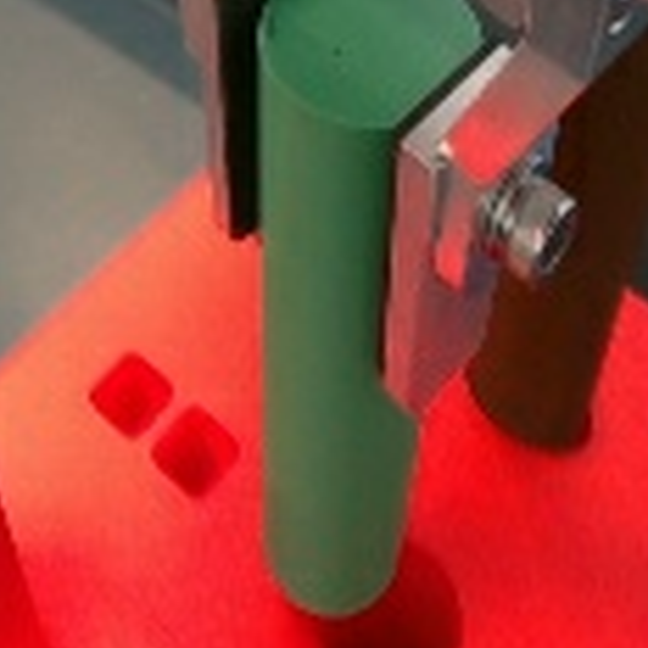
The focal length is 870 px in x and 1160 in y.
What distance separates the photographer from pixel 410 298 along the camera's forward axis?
128mm

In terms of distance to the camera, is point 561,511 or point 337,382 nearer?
point 337,382

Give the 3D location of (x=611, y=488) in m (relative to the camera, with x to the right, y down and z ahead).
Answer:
(0.077, 0.033, 0.232)

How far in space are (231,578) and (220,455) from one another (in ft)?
0.121

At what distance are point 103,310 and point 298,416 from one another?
11.9cm

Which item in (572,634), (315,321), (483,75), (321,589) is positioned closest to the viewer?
(483,75)

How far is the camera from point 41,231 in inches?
13.92

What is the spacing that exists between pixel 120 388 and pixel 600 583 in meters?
0.139

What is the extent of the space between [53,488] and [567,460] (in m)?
0.137

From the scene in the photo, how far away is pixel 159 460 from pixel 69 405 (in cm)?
2.8

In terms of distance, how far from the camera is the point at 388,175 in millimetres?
126

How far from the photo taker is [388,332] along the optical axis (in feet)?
0.449

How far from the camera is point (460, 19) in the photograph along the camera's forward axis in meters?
0.134

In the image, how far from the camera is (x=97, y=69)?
1.353 feet

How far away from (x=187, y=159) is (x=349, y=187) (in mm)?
263

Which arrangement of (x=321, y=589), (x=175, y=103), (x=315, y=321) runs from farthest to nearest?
(x=175, y=103), (x=321, y=589), (x=315, y=321)

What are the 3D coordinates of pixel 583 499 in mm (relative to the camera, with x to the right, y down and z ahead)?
(69, 35, 230)

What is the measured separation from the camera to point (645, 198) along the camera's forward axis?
0.191 m

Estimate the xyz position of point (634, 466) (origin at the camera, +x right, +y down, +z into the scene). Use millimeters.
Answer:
(84, 29, 236)

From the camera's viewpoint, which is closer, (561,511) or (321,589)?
(321,589)

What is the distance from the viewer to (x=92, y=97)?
1.316 feet

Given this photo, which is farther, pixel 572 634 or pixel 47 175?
pixel 47 175

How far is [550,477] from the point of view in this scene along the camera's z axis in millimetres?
233
